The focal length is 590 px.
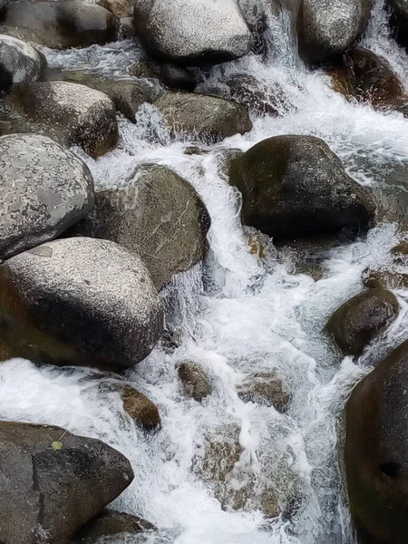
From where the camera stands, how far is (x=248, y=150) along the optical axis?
20.0 feet

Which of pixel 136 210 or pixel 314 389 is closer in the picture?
pixel 314 389

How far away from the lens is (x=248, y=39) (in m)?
7.75

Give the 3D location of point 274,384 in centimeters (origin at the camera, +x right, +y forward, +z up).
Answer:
(54, 448, -86)

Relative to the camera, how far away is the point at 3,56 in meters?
6.26

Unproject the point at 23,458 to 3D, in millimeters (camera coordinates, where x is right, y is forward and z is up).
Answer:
(-1020, 3314, -1050)

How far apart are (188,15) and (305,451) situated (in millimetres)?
5674

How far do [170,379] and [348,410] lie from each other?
1359 mm

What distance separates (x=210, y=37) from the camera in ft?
24.5

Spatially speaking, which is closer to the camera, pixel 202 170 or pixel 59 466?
pixel 59 466

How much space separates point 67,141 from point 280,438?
11.6ft

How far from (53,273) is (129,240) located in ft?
3.72

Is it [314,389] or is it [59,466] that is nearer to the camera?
[59,466]

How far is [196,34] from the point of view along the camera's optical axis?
737 cm

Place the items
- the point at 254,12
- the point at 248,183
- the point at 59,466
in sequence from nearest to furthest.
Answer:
1. the point at 59,466
2. the point at 248,183
3. the point at 254,12

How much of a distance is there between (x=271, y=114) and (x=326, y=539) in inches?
212

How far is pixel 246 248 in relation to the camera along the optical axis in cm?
573

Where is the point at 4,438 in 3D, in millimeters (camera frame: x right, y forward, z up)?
(-1145, 3367, -953)

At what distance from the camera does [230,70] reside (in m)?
7.94

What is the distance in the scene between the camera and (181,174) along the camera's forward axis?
20.5 ft

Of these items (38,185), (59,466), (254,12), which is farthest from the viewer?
(254,12)

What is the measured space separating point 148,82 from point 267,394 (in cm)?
453

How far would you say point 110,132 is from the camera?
6223mm
